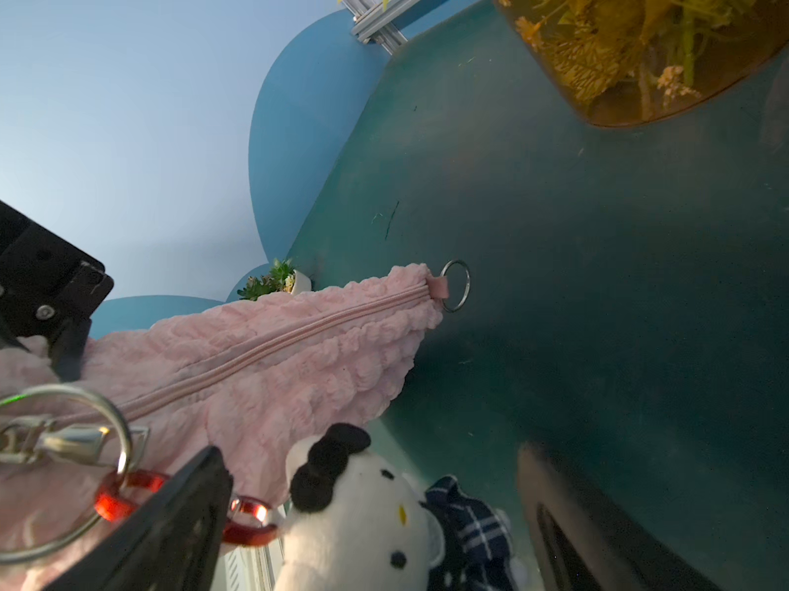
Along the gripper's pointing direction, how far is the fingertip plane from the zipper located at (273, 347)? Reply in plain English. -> 8.9 centimeters forward.
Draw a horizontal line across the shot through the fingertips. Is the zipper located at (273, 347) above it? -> Yes.
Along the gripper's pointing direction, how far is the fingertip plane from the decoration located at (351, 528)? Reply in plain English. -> 0.7 centimeters forward.
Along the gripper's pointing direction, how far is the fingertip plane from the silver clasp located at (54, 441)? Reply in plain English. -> 1.4 centimeters forward.
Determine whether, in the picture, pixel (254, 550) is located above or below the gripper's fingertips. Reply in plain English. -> Pixel (254, 550) appears below the gripper's fingertips in the picture.
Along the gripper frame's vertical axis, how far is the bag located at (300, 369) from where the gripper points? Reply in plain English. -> You'd move 4.2 centimeters down.
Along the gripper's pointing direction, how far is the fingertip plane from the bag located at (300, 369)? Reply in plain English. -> 8.7 centimeters forward.
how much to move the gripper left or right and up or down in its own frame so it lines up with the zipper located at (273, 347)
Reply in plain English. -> You'd move 5.6 centimeters left and 2.9 centimeters down.
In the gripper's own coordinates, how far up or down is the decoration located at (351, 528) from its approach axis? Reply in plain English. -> I'd say 4.0 centimeters down.
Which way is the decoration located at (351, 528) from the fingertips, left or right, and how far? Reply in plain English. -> About 1.0 centimeters left.
